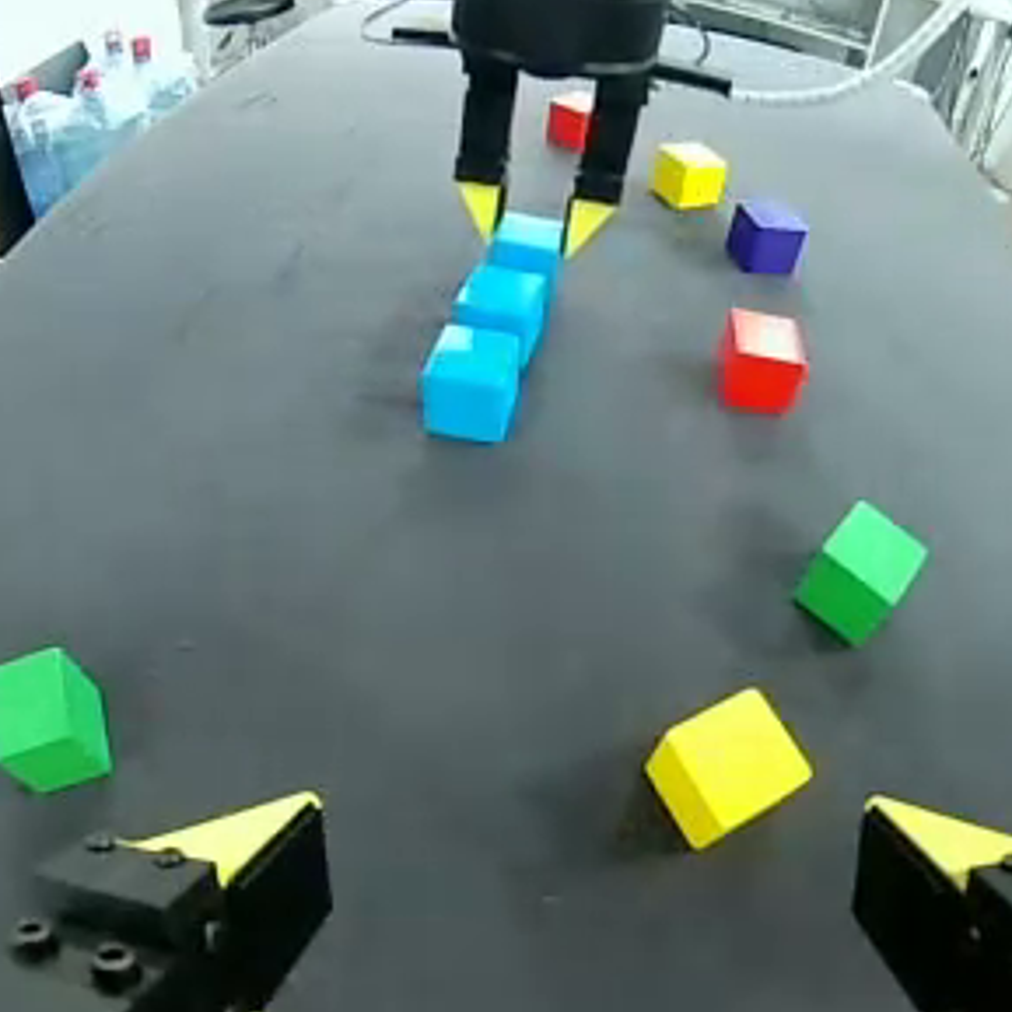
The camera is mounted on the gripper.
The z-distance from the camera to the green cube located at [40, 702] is 6 in.
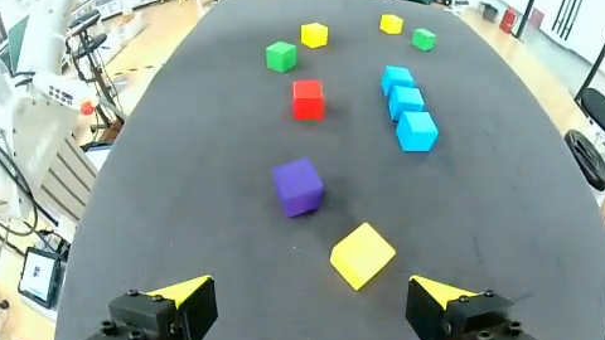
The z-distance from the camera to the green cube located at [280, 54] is 12 in.
